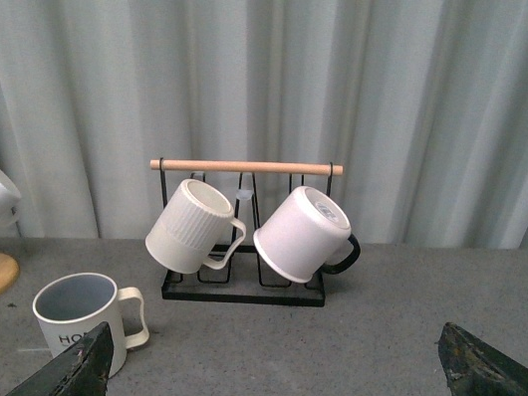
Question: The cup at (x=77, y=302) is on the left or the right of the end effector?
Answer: left

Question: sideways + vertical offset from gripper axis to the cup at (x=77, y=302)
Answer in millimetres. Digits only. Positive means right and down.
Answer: [-187, 211]

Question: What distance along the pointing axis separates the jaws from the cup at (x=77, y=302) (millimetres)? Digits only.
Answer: 275

